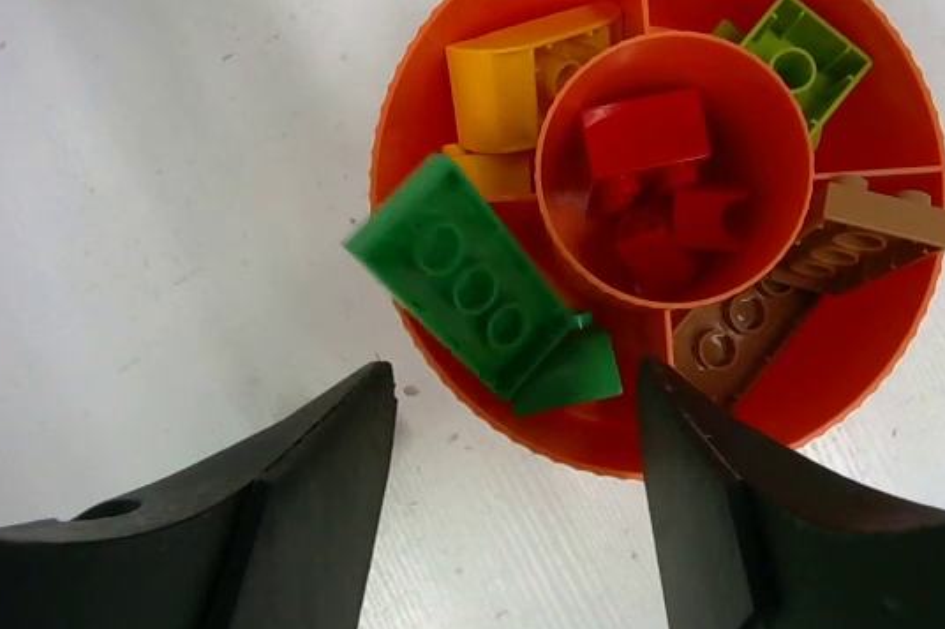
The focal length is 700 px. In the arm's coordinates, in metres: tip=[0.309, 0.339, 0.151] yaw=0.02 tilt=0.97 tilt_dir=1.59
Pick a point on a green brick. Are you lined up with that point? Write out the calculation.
Green brick: pixel (468, 281)
Where the gripper would land if lowered vertically: (520, 371)
Error right in the image ≈ -0.012 m
Error up in the image ≈ 0.022 m
Image right, in the arm's axes = (cos(yaw), sin(yaw)) = (cos(0.02), sin(0.02)) = (1.000, 0.020)
Image up, in the arm's axes = (-sin(yaw), cos(yaw)) = (-0.020, 1.000)
Move = error right × image right + error up × image up = -0.012 × (1.000, 0.020) + 0.022 × (-0.020, 1.000) = (-0.012, 0.022) m
Target = tip + move = (0.309, 0.339) + (-0.012, 0.022) = (0.297, 0.361) m
Length of the move = √((-0.012)² + 0.022²) = 0.025 m
Lined up (within 0.02 m)? 0.025 ≥ 0.02, so no
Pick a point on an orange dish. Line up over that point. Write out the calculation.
Orange dish: pixel (395, 87)
Where the gripper would land if lowered vertically: (520, 371)
Error right in the image ≈ -0.032 m
Error up in the image ≈ 0.074 m
Image right, in the arm's axes = (cos(yaw), sin(yaw)) = (cos(0.02), sin(0.02)) = (1.000, 0.020)
Image up, in the arm's axes = (-sin(yaw), cos(yaw)) = (-0.020, 1.000)
Move = error right × image right + error up × image up = -0.032 × (1.000, 0.020) + 0.074 × (-0.020, 1.000) = (-0.033, 0.073) m
Target = tip + move = (0.309, 0.339) + (-0.033, 0.073) = (0.276, 0.412) m
Length of the move = √((-0.033)² + 0.073²) = 0.080 m
Lined up already (within 0.02 m)? 0.080 ≥ 0.02, so no
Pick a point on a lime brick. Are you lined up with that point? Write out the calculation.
Lime brick: pixel (801, 59)
Where the gripper would land if lowered vertically: (520, 371)
Error right in the image ≈ 0.079 m
Error up in the image ≈ 0.083 m
Image right, in the arm's axes = (cos(yaw), sin(yaw)) = (cos(0.02), sin(0.02)) = (1.000, 0.020)
Image up, in the arm's axes = (-sin(yaw), cos(yaw)) = (-0.020, 1.000)
Move = error right × image right + error up × image up = 0.079 × (1.000, 0.020) + 0.083 × (-0.020, 1.000) = (0.077, 0.085) m
Target = tip + move = (0.309, 0.339) + (0.077, 0.085) = (0.386, 0.424) m
Length of the move = √(0.077² + 0.085²) = 0.115 m
Lined up (within 0.02 m)? 0.115 ≥ 0.02, so no
